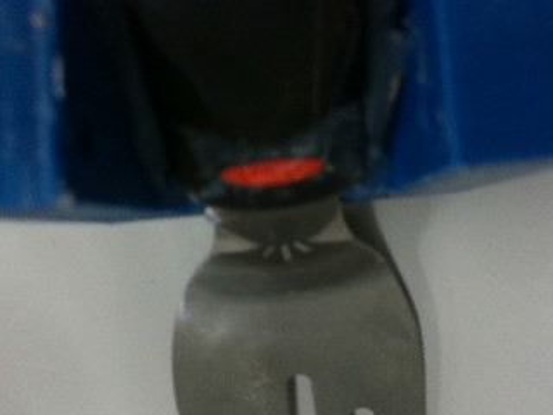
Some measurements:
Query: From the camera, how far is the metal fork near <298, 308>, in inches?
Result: About 3.3 in
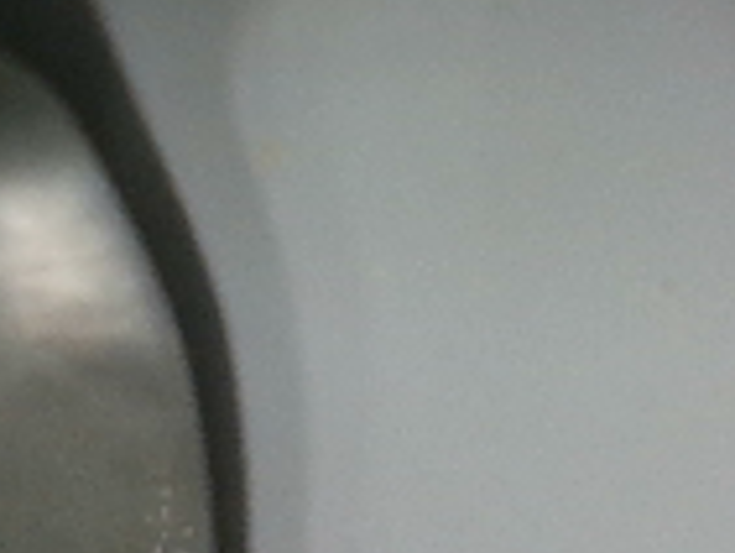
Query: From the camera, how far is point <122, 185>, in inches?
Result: About 3.0 in
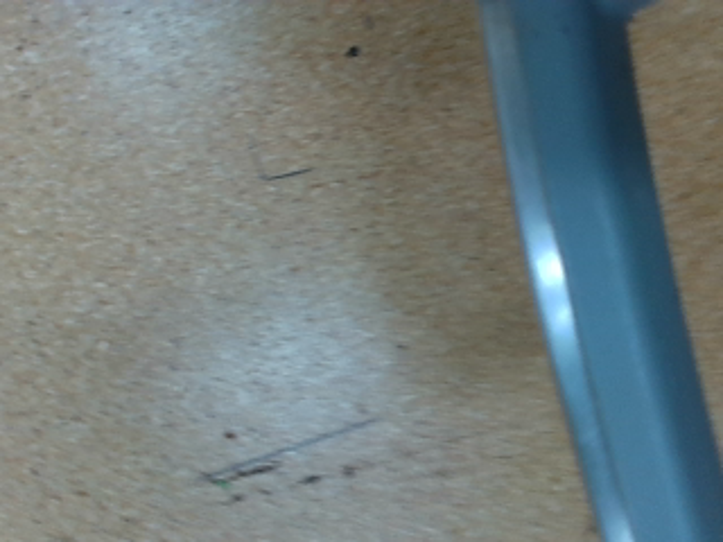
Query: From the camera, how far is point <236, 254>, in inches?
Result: About 8.7 in
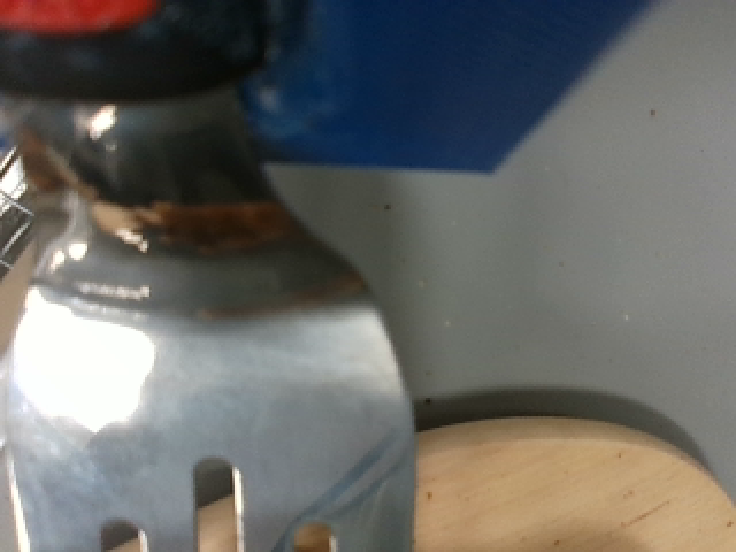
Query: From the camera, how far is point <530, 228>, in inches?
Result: About 5.3 in
